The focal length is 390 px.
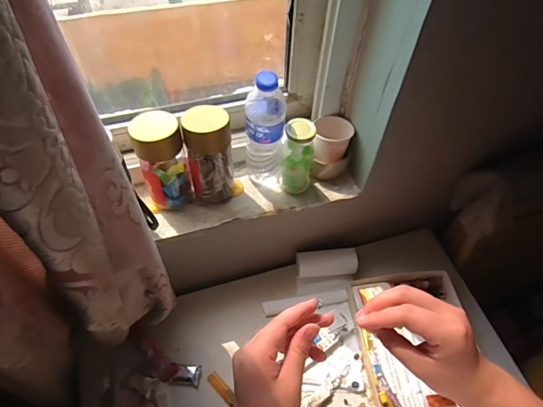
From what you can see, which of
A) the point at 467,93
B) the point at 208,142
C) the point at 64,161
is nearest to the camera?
the point at 64,161

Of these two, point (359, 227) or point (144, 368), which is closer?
point (144, 368)

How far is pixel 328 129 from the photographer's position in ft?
2.349

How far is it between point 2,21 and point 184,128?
376 mm

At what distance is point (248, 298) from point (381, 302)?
519 mm

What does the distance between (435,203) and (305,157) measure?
1.170 feet

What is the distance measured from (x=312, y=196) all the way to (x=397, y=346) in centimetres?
40.3

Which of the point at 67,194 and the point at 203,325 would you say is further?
the point at 203,325

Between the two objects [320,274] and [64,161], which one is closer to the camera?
[64,161]

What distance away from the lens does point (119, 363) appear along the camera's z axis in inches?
27.25

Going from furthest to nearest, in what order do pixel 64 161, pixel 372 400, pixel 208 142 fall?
1. pixel 372 400
2. pixel 208 142
3. pixel 64 161

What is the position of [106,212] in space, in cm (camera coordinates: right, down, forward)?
(-17.1, 1.1, 41.5)

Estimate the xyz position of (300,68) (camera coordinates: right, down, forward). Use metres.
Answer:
(0.050, -0.229, 0.697)

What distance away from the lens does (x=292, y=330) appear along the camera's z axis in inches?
13.67

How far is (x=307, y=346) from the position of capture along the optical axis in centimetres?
33.7

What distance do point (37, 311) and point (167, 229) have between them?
0.220 meters

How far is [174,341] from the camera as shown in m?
0.736

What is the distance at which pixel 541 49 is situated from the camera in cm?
88.7

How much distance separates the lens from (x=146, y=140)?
591mm

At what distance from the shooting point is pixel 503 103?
102.9 centimetres

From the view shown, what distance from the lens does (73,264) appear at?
14.98 inches

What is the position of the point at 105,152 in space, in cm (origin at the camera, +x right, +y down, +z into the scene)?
(-15.7, -4.7, 38.3)

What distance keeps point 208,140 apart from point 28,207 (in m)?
0.333
